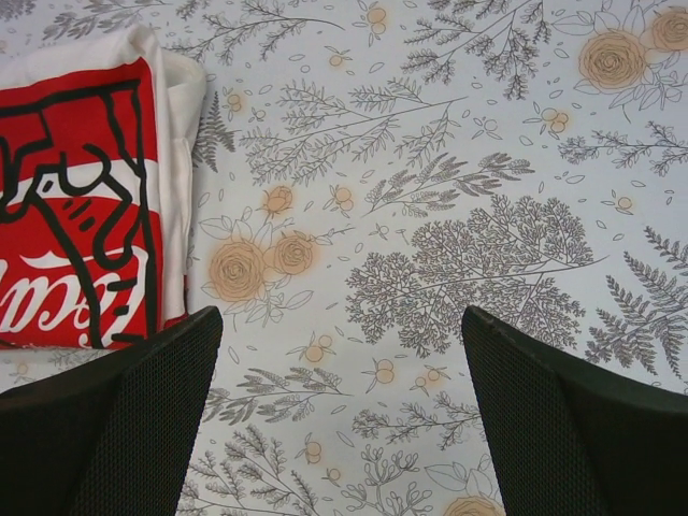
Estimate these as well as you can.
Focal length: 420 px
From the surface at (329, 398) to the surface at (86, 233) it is 19.1 cm.
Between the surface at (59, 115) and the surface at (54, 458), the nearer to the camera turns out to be the surface at (54, 458).
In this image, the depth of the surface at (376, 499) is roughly 25.9 cm.
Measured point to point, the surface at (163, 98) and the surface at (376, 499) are 28.7 cm apart.
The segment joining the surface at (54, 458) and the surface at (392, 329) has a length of 21.8 cm.
